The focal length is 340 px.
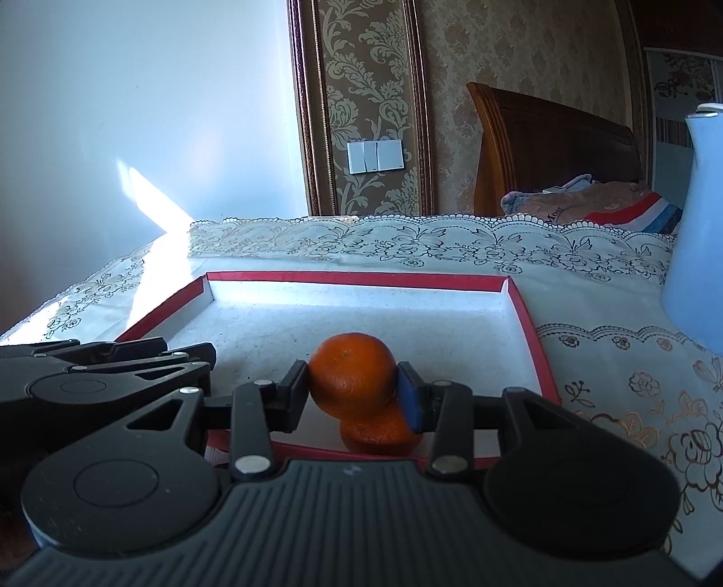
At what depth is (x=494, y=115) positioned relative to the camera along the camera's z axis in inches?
38.57

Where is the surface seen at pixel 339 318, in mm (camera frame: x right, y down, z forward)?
(-12, 28, 300)

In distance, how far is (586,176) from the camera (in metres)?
1.220

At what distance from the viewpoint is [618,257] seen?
0.371m

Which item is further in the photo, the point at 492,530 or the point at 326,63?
the point at 326,63

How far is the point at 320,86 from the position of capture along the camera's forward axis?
76.1 cm

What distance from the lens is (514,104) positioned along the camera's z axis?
1.030 metres

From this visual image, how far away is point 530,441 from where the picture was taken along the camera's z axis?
58mm

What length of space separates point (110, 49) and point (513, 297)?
105.2cm

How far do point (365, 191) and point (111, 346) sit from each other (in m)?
0.847

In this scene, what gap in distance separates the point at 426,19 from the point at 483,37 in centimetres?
28.0

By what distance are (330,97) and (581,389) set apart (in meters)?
0.858

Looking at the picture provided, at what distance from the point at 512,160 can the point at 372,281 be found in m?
0.990

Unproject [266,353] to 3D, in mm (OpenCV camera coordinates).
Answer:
(-70, 54, 264)

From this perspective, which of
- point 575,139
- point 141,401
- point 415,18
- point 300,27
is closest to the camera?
point 141,401

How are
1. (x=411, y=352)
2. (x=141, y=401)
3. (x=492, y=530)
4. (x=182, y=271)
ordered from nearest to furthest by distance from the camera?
(x=492, y=530)
(x=141, y=401)
(x=411, y=352)
(x=182, y=271)

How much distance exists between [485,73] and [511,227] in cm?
90.6

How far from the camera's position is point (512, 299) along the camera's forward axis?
0.849ft

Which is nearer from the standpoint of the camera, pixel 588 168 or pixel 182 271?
pixel 182 271

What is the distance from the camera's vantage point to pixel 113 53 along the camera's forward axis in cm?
55.6

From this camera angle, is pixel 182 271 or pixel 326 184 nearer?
pixel 182 271

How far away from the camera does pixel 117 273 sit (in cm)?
49.0

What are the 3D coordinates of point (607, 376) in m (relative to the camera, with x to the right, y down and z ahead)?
(0.187, 0.066, 0.189)
